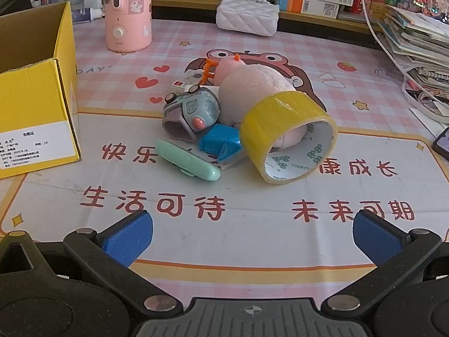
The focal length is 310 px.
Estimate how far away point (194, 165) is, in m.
0.283
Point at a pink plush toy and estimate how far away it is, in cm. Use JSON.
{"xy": [258, 89], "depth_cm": 31.5}
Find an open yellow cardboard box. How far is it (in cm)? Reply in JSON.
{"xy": [0, 112], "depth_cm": 21.2}
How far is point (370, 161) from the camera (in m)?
0.351
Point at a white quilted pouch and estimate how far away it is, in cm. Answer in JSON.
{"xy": [248, 16], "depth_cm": 57.7}
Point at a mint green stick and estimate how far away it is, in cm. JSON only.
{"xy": [187, 160], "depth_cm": 28.5}
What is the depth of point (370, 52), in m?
0.652
